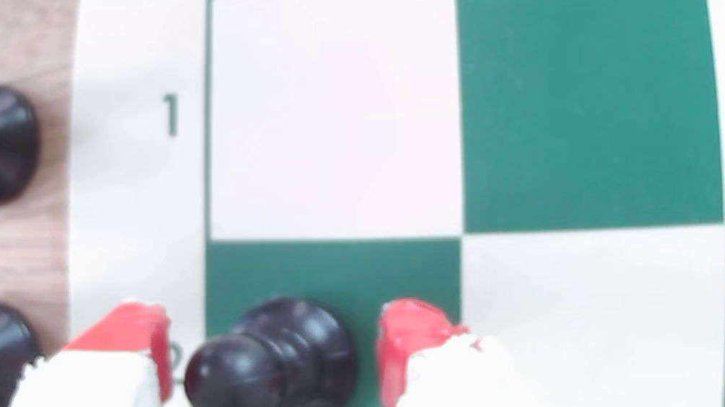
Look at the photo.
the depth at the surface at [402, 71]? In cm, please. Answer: Approximately 12.5cm
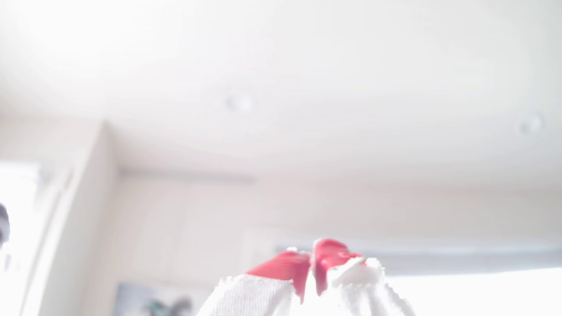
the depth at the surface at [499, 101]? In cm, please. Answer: Approximately 108.1cm
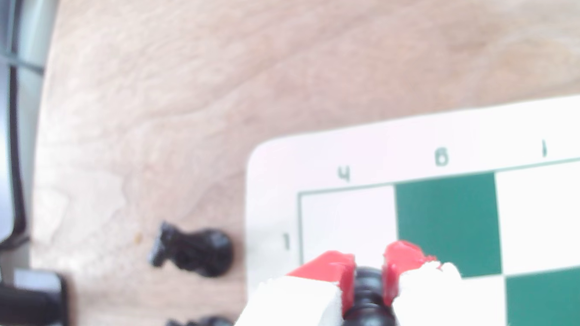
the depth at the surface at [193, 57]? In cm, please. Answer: Approximately 24.4cm
